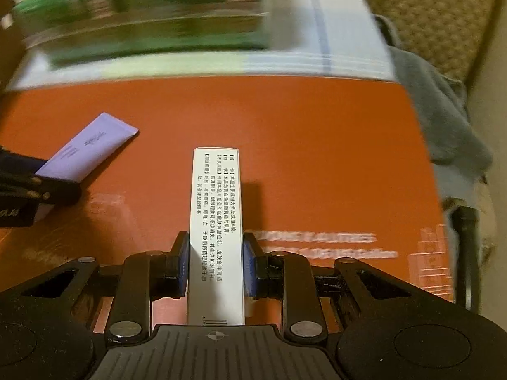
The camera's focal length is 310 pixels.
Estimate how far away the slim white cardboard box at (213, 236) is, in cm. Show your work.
True size ≈ 2.3 cm
Edge pixels: (189, 236), (242, 236)
Size in the image = 242 − 189 = 53 px
Distance = focal length × true size / size in the image = 310 × 2.3 / 53 = 13.5 cm
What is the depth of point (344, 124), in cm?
22.9
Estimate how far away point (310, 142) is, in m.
0.224
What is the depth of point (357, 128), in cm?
22.6
